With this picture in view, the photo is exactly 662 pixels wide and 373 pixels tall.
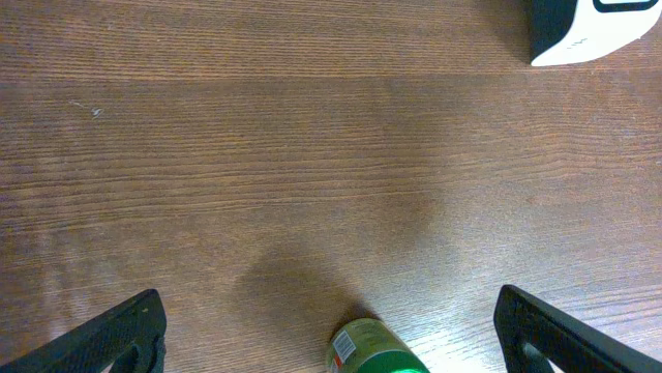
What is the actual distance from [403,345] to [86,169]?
0.884 feet

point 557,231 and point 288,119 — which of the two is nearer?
point 288,119

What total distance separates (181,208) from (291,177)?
0.292 ft

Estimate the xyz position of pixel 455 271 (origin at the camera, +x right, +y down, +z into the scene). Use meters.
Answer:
(0.118, 0.080, 0.317)

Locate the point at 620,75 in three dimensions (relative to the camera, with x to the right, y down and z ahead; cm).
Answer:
(31.0, -12.1, 35.6)

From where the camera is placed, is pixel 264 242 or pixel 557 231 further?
pixel 557 231

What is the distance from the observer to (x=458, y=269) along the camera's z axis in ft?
1.04

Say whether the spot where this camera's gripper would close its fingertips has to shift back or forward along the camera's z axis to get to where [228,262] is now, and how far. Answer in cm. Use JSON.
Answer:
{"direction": "forward", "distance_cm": 17.5}

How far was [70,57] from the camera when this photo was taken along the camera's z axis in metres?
0.24

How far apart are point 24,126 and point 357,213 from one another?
0.840 feet

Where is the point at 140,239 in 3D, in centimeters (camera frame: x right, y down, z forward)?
(-14.6, 4.0, 25.5)

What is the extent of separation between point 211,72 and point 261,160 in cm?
7.9

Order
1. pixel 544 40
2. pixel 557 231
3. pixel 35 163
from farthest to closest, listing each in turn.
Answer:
pixel 557 231 → pixel 544 40 → pixel 35 163

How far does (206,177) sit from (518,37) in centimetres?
32.1

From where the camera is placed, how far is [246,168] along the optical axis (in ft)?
0.89

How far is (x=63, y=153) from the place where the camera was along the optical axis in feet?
0.79

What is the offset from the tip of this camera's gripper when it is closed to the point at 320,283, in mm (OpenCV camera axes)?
(-9, 48, 192)

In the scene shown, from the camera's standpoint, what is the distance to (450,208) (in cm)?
31.4

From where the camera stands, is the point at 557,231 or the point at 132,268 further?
the point at 557,231

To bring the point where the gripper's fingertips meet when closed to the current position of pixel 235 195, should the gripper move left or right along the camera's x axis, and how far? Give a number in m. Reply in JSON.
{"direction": "left", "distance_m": 0.076}

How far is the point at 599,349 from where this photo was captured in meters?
0.06

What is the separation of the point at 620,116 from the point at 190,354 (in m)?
0.48

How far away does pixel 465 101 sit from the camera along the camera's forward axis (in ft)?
1.03

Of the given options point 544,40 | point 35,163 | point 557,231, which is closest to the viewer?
point 35,163

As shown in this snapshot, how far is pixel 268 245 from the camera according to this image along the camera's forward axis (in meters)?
0.28

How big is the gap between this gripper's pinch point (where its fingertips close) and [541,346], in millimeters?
52

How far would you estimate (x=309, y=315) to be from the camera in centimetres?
28.6
